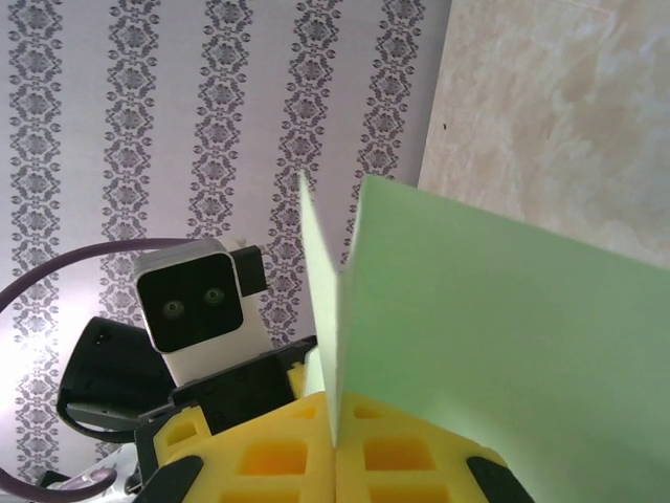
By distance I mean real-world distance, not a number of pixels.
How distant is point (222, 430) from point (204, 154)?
53.2cm

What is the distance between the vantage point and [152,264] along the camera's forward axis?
6.38 inches

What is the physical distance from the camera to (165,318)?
166 mm

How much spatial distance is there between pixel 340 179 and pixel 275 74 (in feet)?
0.609

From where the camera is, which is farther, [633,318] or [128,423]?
[128,423]

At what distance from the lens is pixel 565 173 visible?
32.1 cm

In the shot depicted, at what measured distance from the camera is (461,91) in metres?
0.535

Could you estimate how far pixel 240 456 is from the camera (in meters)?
0.065

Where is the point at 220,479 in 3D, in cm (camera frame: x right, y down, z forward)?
(-1.6, 3.1, 5.8)

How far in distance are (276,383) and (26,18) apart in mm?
660

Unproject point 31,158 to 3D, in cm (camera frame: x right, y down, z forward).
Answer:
(-44.2, -14.1, 59.2)

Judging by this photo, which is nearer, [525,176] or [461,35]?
[525,176]

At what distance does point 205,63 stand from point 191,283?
539 mm

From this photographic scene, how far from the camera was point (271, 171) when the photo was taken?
2.131 feet

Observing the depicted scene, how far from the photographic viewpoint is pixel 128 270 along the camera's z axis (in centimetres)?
64.5

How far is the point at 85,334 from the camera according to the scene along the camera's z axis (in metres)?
0.230

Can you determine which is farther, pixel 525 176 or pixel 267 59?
pixel 267 59

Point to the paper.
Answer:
(471,346)
